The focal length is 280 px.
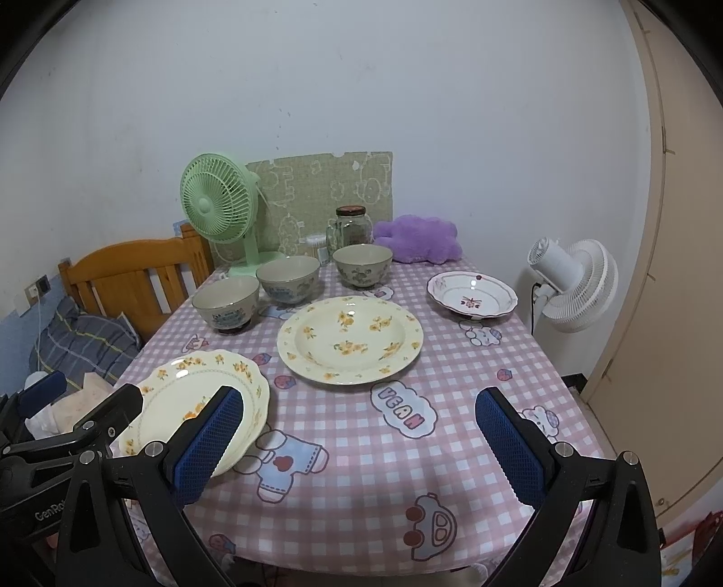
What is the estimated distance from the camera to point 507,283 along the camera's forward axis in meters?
0.822

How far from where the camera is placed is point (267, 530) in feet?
0.599

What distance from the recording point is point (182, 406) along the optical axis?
29.8 centimetres

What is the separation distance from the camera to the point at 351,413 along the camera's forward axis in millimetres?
307

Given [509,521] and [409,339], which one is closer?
[509,521]

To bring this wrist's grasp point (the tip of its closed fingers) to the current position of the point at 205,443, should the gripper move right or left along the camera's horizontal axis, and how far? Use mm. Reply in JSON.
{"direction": "left", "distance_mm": 51}

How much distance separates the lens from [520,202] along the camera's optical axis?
0.685m

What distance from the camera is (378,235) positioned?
703mm

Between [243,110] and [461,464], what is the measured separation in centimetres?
86.8

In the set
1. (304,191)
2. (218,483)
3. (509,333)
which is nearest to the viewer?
(218,483)

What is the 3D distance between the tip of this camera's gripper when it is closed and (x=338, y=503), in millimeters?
166

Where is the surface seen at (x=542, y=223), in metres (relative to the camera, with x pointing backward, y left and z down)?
(-0.714, -0.579, -0.272)

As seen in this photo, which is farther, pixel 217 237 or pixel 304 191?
pixel 304 191

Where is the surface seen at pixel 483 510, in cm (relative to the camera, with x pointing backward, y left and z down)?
(-18.9, -11.5, 18.6)

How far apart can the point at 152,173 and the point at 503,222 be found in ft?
3.616

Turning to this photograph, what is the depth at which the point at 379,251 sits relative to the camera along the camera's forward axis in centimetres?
59.2

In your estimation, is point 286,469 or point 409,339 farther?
point 409,339

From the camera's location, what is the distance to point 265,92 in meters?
0.537

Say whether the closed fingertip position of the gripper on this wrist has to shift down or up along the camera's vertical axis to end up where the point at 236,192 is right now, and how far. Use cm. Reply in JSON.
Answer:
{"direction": "up", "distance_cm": 27.1}

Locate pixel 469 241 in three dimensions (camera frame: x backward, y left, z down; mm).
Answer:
(-756, -323, -200)

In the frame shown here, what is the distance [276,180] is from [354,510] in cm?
73.9

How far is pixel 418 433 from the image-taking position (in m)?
0.279

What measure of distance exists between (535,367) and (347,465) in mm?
297

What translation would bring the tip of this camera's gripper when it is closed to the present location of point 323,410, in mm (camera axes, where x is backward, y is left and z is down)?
(-184, 43, 83)

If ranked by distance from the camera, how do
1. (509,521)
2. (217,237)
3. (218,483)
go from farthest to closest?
1. (217,237)
2. (218,483)
3. (509,521)

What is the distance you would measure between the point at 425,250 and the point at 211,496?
0.648m

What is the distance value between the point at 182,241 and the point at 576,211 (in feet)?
4.201
